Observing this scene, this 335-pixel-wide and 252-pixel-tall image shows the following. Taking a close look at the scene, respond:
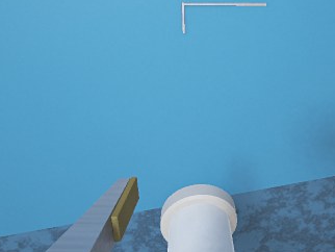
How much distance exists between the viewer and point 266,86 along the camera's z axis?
35.1 centimetres

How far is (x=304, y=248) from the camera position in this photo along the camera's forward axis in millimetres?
479

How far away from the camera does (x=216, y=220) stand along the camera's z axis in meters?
0.39

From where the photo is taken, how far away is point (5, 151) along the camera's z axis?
400 millimetres

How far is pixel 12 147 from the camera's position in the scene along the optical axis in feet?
1.30

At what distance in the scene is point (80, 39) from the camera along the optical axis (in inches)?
13.10

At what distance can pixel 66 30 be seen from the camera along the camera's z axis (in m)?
0.33

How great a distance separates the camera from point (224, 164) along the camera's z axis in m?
0.40
